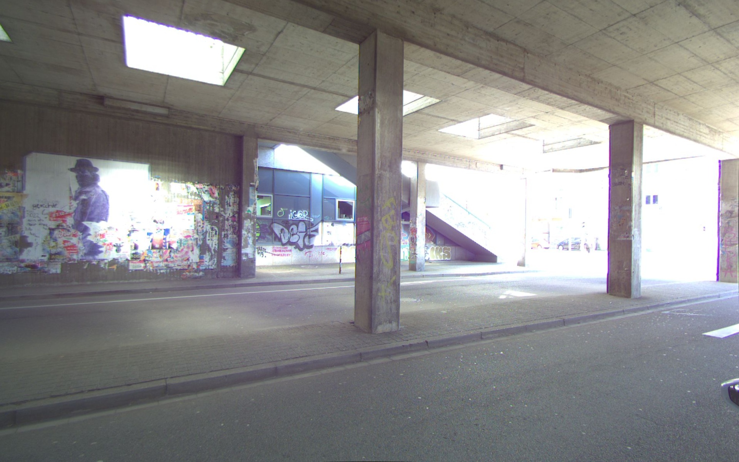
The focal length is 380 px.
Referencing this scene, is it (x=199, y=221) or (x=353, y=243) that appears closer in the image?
(x=353, y=243)

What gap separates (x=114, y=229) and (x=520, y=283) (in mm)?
11884

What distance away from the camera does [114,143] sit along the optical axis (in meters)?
10.6

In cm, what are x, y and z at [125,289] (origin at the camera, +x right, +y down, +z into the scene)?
(-631, 137, 968)

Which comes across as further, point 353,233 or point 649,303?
point 649,303

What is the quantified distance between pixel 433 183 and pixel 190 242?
33.9 feet

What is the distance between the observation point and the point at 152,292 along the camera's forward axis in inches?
368

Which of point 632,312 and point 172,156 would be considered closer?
point 632,312

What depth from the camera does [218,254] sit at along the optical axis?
12045mm

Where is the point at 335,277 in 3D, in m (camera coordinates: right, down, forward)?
(-1.25, 1.40, 12.76)

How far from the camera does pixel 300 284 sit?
11.2 meters

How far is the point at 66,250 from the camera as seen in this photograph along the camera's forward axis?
1006 centimetres

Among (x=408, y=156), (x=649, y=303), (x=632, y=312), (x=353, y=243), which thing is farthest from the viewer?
(x=408, y=156)

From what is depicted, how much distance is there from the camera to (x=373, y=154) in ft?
17.1

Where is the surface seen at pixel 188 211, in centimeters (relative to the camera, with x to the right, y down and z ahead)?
(-562, -66, 1158)

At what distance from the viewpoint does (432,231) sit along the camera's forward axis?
21130mm

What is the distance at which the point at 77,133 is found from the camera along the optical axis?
399 inches

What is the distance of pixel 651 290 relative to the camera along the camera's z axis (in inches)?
385

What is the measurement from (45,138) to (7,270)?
3.35m

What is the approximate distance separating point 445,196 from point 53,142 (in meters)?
17.2

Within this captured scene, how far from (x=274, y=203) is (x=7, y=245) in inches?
342

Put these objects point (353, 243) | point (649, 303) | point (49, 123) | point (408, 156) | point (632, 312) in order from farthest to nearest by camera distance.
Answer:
point (408, 156) > point (49, 123) > point (649, 303) > point (632, 312) > point (353, 243)

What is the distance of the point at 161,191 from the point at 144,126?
1.86 metres
